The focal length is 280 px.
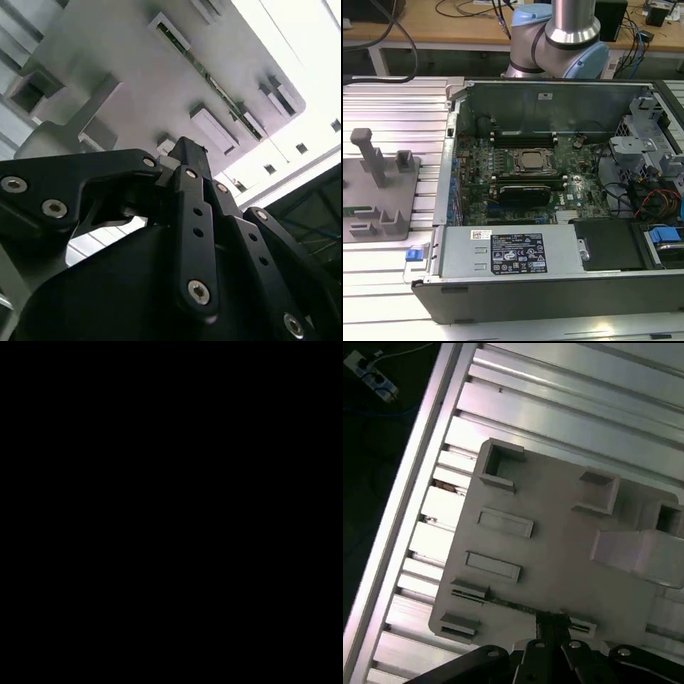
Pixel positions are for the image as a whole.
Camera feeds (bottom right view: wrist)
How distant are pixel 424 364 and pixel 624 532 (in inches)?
48.06

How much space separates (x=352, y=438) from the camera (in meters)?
1.158

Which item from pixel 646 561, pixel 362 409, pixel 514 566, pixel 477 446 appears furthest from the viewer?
pixel 362 409

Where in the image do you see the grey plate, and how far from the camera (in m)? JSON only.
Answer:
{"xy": [549, 542], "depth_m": 0.287}

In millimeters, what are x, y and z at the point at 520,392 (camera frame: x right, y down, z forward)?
(8, -131, 308)

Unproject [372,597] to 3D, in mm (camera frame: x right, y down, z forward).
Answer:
(-147, 88, 303)

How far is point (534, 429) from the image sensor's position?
11.94 inches

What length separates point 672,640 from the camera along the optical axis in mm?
283

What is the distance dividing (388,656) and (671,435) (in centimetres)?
38.2

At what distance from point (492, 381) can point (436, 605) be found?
9.59 inches

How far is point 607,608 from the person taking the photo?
28.3cm

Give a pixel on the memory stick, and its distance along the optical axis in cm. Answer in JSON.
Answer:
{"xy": [507, 602], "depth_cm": 28.3}

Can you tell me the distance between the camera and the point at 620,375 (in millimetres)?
302

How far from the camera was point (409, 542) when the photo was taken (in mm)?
305

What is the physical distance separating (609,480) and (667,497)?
79 millimetres

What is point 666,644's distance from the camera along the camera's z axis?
11.17 inches

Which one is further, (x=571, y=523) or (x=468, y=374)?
(x=468, y=374)

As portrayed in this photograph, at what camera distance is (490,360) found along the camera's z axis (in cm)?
31.0

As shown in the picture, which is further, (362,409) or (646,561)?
(362,409)
